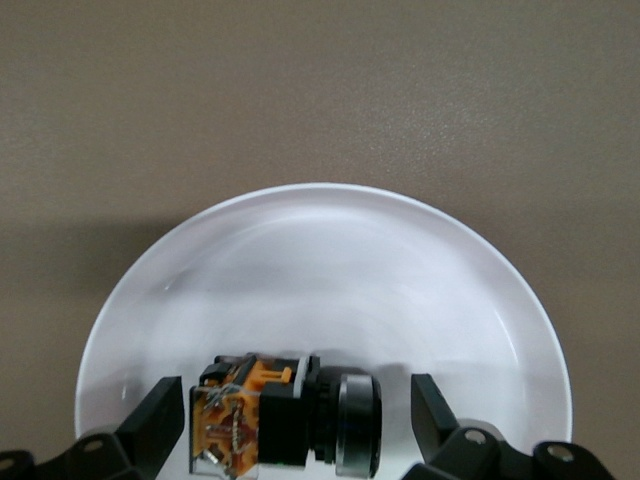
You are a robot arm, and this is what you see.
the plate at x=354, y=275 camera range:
15.3 centimetres
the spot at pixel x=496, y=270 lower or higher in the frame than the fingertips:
higher
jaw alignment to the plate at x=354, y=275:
right by 2.3 centimetres / up by 4.7 centimetres
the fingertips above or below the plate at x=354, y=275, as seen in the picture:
below
